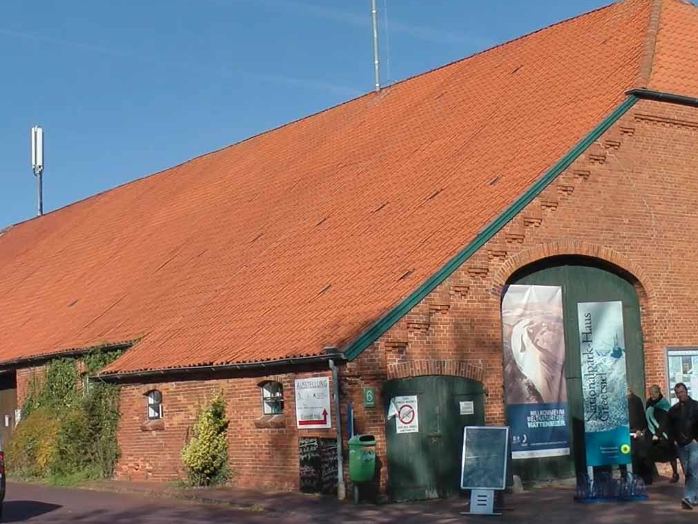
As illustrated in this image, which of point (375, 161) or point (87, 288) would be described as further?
point (87, 288)

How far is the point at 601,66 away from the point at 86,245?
2125 centimetres

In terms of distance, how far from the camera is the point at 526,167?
22.3 m

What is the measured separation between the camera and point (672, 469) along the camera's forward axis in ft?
69.0

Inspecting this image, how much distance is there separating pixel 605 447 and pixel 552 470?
1077 mm

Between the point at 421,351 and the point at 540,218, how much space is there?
3251 millimetres

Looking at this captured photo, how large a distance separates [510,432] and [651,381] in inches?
141

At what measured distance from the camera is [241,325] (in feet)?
79.8

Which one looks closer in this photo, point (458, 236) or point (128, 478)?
point (458, 236)

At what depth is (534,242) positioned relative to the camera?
2130cm

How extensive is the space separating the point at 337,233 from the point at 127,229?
15132mm

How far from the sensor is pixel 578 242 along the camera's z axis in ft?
71.7

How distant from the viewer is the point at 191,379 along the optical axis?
80.0ft

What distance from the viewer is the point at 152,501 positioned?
73.1 ft

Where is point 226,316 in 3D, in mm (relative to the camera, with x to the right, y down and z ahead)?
(-2448, 1086, 25491)

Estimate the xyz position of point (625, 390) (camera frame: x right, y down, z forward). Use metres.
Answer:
(5.07, 2.37, 22.76)

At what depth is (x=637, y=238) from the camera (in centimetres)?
2275

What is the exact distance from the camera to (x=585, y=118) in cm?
2285

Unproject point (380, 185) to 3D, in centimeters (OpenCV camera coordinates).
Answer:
(67, -164, 2700)

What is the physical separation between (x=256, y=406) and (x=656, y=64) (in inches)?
400

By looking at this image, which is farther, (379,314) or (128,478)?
(128,478)

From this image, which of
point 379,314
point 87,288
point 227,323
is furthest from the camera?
point 87,288

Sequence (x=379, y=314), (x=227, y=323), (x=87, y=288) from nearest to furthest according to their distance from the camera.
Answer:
(x=379, y=314) < (x=227, y=323) < (x=87, y=288)
